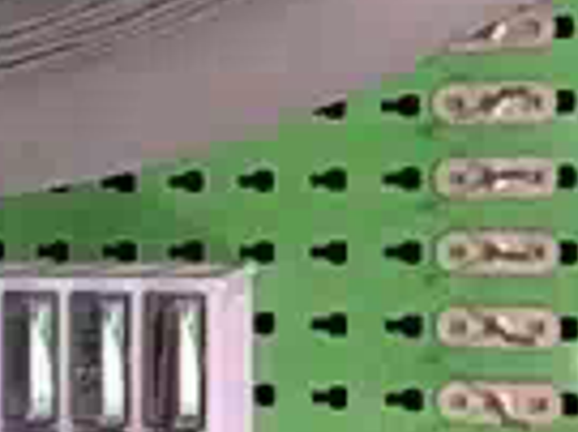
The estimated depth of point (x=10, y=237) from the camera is sixty-six centimetres.
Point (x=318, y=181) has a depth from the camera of sixty-five centimetres.
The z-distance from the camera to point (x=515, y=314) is sixty-three centimetres.
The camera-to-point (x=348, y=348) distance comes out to sixty-four centimetres.
